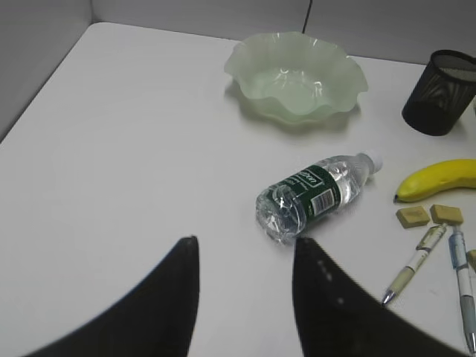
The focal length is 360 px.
- If the arm swaps the places of the yellowish eraser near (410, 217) and the bottle near (321, 189), which way does the bottle near (321, 189) travel in the image, left or right?
= right
- Would the bottle near (321, 189) fit inside a box that only just holds the yellowish eraser?
= no
- If held right in front of the wrist camera, which would block less of the view, the bottle near (321, 189) or the yellowish eraser?
= the yellowish eraser
- Moving the banana away from the photo's centre by pushing: which side is the pusher on, right or left?
= left
- Project the centers of the banana and the bottle near (321, 189) onto the image's horizontal axis. Which end of the resulting interval, left or right, comes from the bottle near (321, 189)?
= left
